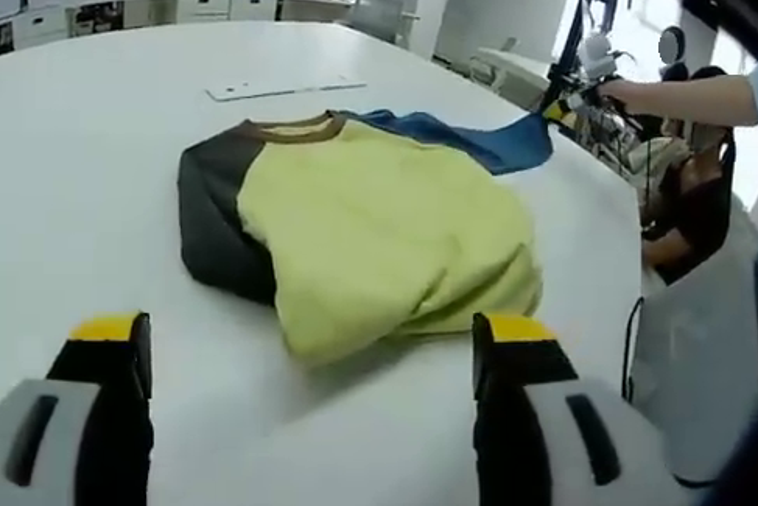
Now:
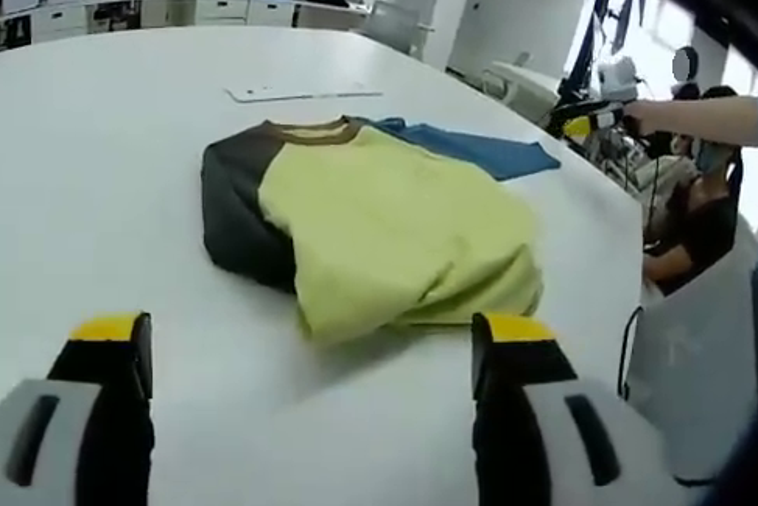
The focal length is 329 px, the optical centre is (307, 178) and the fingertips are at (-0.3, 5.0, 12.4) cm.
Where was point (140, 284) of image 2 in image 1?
[123, 291]
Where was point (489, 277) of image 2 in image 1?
[485, 283]
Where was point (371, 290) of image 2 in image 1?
[357, 305]
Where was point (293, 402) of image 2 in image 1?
[284, 422]
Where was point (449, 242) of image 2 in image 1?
[441, 243]
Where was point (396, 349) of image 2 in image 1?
[391, 360]
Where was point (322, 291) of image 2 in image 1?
[304, 310]
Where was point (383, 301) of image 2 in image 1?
[371, 318]
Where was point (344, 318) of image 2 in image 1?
[330, 337]
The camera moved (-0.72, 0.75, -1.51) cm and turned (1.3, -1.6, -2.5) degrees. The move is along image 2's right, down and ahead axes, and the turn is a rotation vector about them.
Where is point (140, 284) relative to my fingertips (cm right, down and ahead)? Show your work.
In image 1: (123, 291)
Lens distortion: too large to triangulate
Depth ~ 18.9 cm
Right of the camera ~ -11.0 cm
Down from the camera ~ 7.0 cm
From the fingertips = (right, down, depth) - fingertips = (-11.0, 7.0, 18.9) - (-0.3, 5.0, 12.4) = (-10.7, 2.0, 6.5) cm
Between the fingers? no
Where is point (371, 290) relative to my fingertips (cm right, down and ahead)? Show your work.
In image 1: (357, 305)
Lens distortion: small
Without the rotation = (357, 305) rotated by (-1.3, 1.6, 2.5) degrees = (361, 317)
Shift in y = 317 - 290 = 27 px
Pixels from centre = 317 - 178 = 139 px
Depth = (focal length * move down - pixels from centre * move ahead) / shift = (329 * 0.75 - 139 * (-1.51)) / 27 = (246.75 - (-209.89)) / 27 = 456.64 / 27 = 16.9 cm
Right of the camera ~ 3.5 cm
Down from the camera ~ 6.1 cm
From the fingertips = (right, down, depth) - fingertips = (3.5, 6.1, 16.9) - (-0.3, 5.0, 12.4) = (3.8, 1.1, 4.5) cm
Between the fingers? no
